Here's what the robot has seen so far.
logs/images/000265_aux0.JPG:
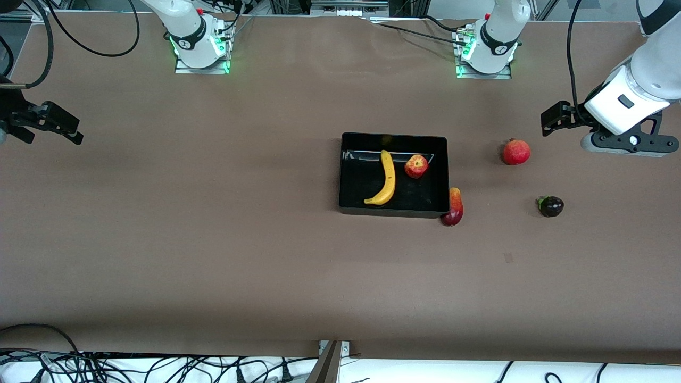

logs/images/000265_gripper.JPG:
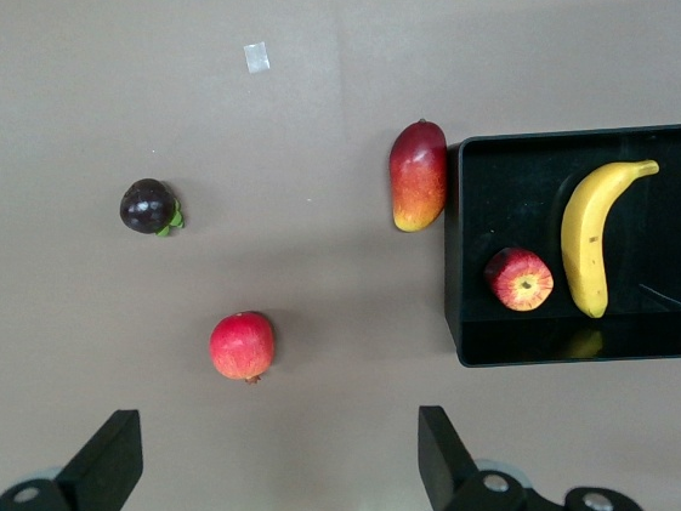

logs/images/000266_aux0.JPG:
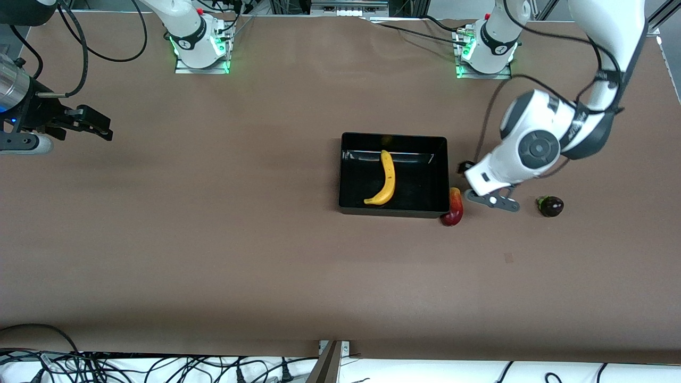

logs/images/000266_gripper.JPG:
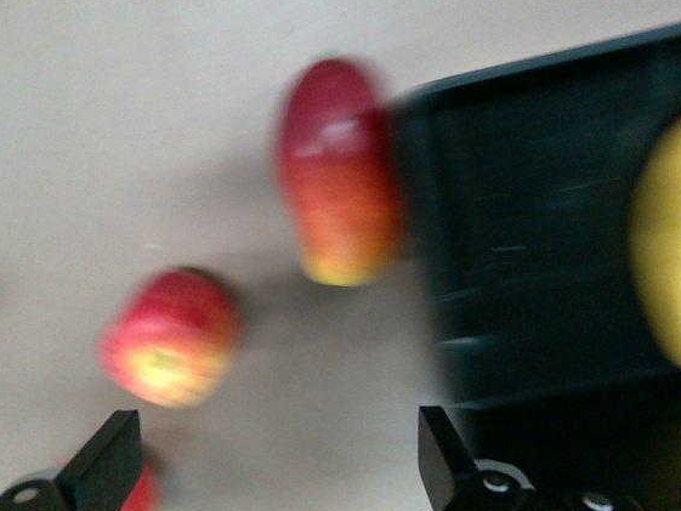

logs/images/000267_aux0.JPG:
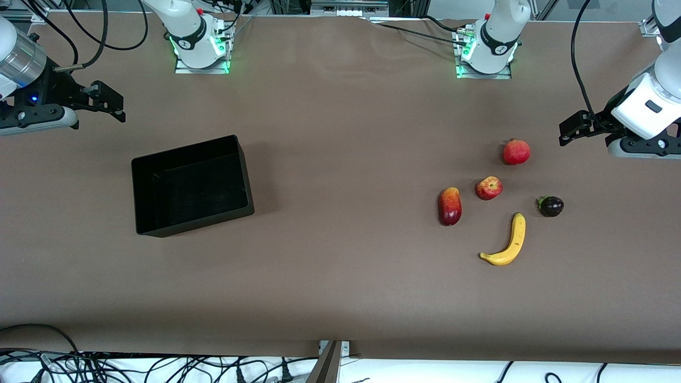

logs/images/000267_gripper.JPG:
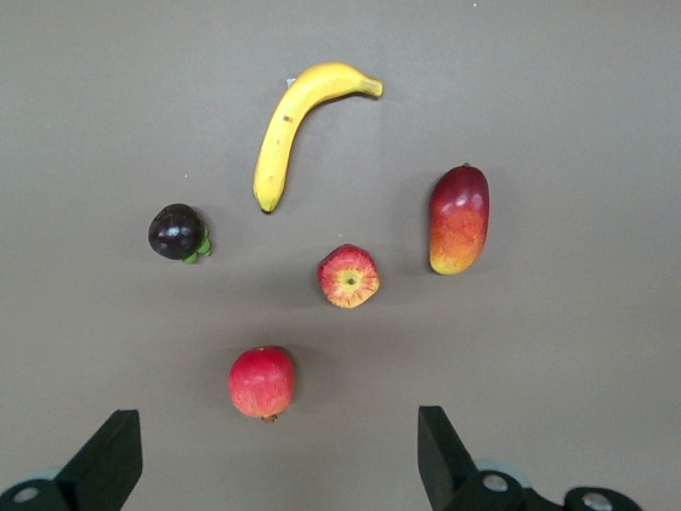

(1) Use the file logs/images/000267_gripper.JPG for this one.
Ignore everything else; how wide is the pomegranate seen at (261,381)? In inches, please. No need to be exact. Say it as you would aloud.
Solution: Three inches.
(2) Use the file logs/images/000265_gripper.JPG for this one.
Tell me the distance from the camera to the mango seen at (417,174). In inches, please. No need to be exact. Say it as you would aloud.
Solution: Nineteen inches.
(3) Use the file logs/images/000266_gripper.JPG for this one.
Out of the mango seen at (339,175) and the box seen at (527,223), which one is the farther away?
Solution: The box.
